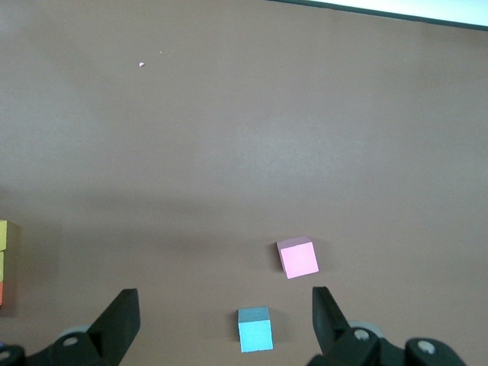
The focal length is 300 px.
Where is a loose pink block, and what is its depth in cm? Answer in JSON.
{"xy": [298, 257], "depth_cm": 55.6}
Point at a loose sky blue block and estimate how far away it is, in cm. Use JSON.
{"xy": [255, 329], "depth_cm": 55.7}
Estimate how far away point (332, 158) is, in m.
0.60
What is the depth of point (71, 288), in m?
0.60
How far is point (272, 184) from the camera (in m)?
0.60
